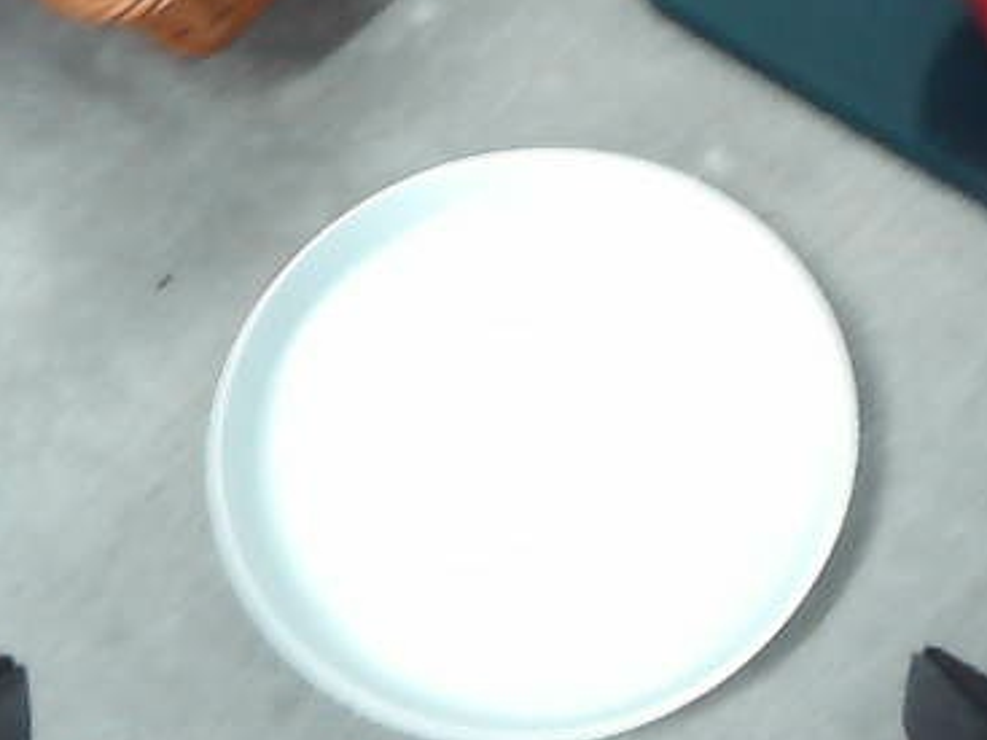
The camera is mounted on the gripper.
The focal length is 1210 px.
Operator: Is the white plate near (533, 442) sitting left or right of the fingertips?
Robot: Right
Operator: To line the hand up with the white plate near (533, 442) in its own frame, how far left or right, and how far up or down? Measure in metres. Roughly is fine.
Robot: Right by 0.02 m and down by 0.07 m
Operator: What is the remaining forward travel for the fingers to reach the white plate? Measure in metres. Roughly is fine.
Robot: Approx. 0.23 m
